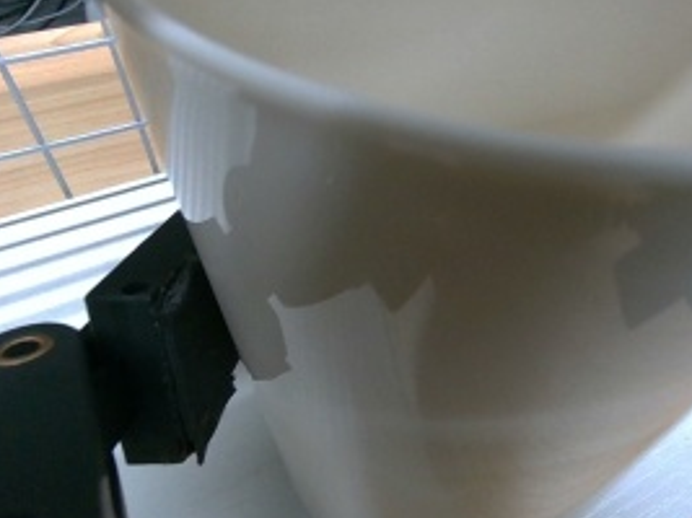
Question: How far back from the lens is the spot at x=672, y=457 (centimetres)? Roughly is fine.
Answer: 12 centimeters.

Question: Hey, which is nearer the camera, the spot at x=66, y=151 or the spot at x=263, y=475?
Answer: The spot at x=263, y=475.

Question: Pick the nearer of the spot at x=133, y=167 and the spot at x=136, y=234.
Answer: The spot at x=136, y=234.

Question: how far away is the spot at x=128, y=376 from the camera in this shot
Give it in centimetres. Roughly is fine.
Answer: 8 centimeters.

